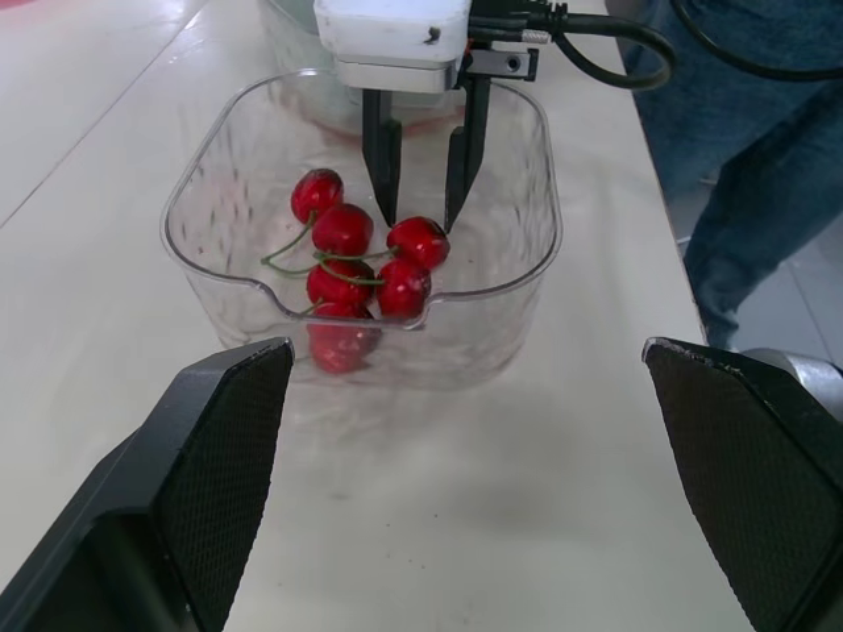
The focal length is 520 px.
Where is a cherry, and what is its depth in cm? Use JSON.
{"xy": [419, 240], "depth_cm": 26.0}
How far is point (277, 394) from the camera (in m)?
0.092
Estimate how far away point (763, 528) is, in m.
0.067
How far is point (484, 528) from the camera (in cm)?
19.4
